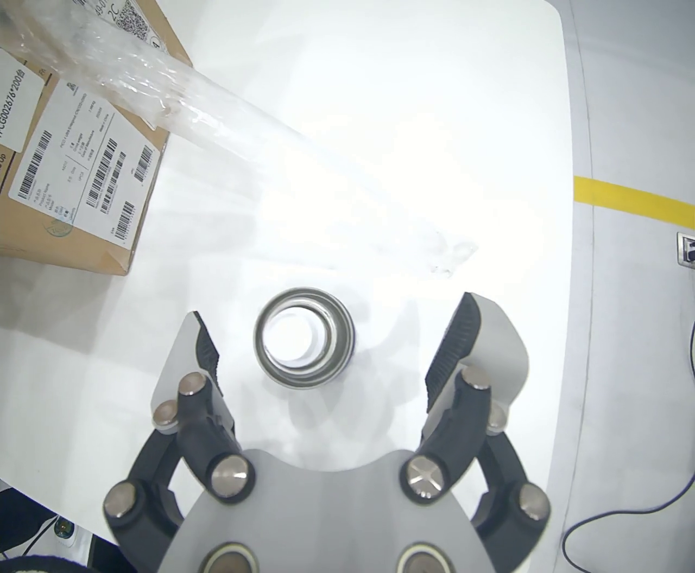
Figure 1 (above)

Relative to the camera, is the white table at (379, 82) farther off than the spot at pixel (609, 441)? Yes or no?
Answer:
no
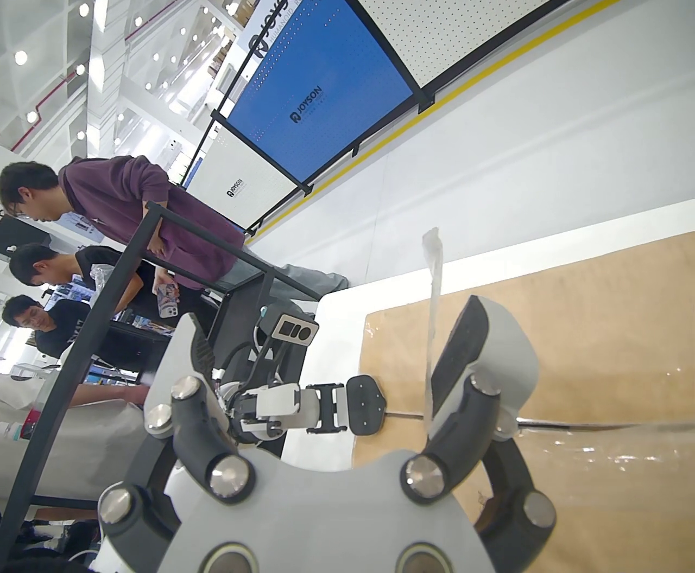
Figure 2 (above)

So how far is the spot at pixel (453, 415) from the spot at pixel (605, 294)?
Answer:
193 mm
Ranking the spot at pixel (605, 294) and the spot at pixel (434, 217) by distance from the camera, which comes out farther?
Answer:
the spot at pixel (434, 217)
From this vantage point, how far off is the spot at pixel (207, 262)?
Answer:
897 mm
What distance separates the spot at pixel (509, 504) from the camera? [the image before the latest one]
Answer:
64 mm
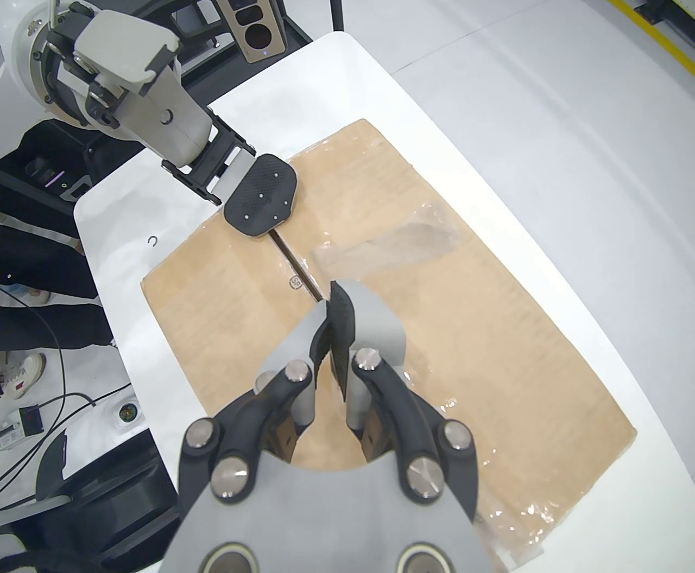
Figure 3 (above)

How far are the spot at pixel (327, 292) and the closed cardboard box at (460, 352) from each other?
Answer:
100 mm
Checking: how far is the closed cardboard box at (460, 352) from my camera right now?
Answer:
175 mm
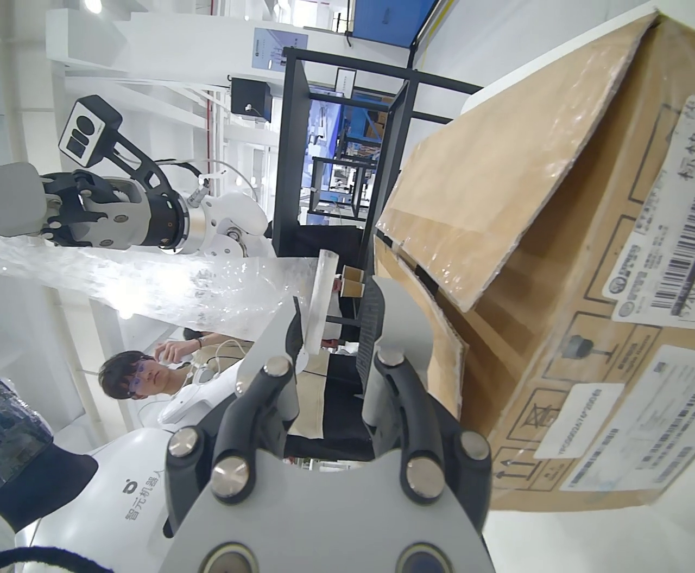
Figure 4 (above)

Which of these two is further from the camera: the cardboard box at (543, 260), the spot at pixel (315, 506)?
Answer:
the cardboard box at (543, 260)
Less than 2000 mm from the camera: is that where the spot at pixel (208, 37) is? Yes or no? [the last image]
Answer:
no
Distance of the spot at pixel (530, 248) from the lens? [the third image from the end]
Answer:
385 mm
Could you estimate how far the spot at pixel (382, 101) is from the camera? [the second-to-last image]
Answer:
405 mm
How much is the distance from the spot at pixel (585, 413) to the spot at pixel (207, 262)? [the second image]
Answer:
975 mm
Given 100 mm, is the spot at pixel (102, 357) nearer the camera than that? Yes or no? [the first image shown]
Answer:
no
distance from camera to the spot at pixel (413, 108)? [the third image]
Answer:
396 mm
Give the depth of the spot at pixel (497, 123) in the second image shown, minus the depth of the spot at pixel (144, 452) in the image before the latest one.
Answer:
730 mm
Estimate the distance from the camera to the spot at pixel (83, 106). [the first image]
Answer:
160 mm
